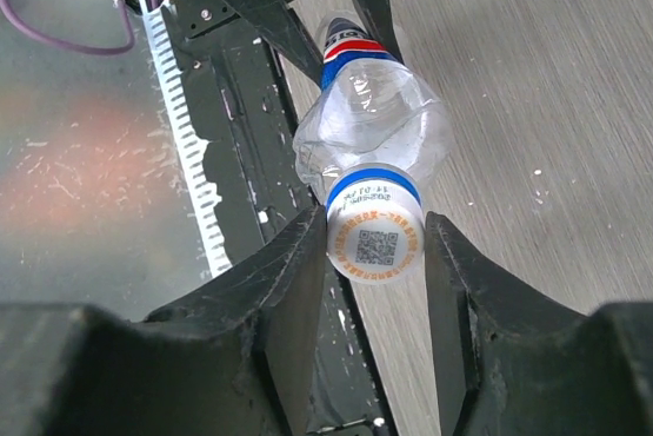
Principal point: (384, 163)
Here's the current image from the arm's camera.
[request] What would the camera-frame (x right, y down, z forward) coordinates of the red-white-blue Pepsi-style label be, in m, if you shifted the origin to the gripper's fingertips?
[reply] (-0.012, -0.070, 0.085)
